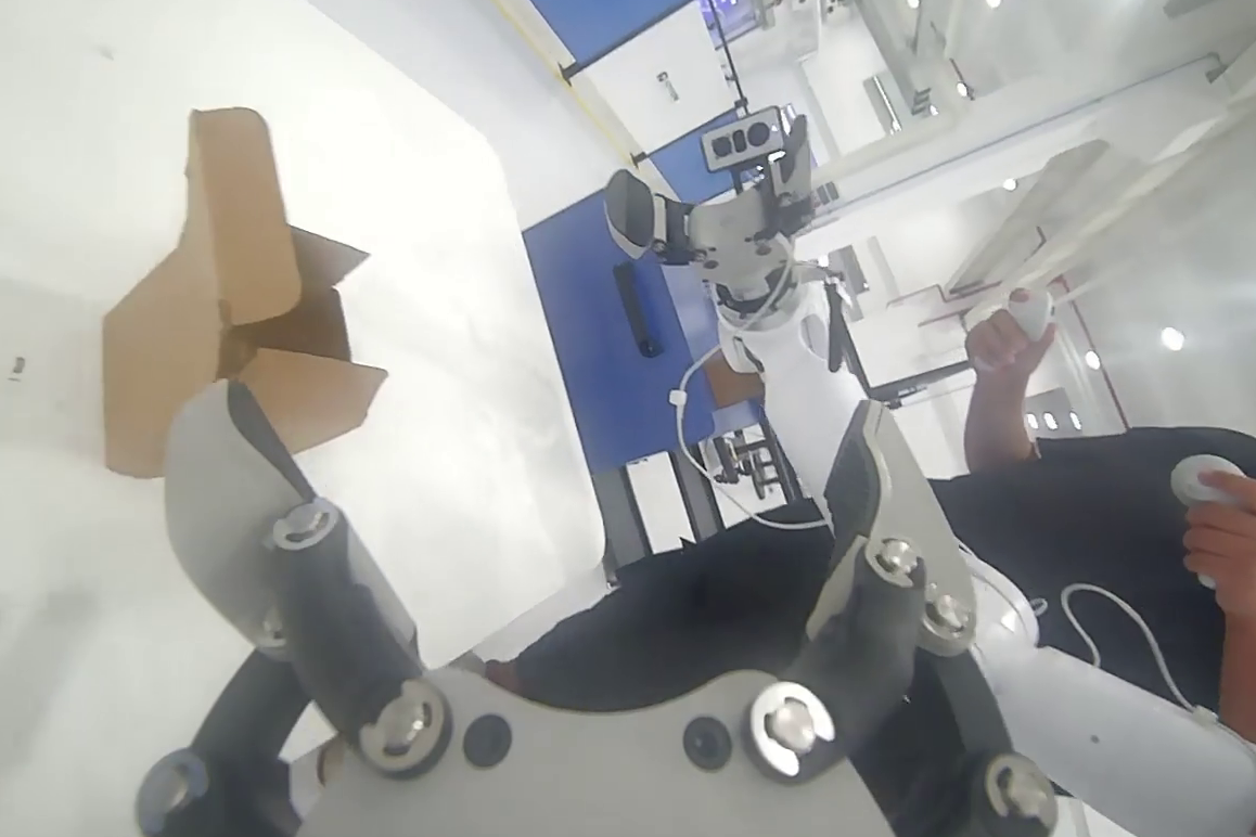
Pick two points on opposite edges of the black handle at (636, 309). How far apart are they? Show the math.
Real size ≈ 14.1 cm
Opposite edges: (620, 264), (653, 357)
Size in the image = sqrt((653 - 620)^2 + (357 - 264)^2) = 99 px
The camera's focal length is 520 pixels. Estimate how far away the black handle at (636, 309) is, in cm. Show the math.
Distance from the camera = focal length * real size / size in the image = 520 * 14.1 / 99 = 74.1 cm
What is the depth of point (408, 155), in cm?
54.2
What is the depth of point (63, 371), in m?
0.225
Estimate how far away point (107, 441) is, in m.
0.227
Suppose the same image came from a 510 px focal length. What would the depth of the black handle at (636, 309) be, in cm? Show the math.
Distance from the camera = focal length * real size / size in the image = 510 * 14.1 / 99 = 72.6 cm
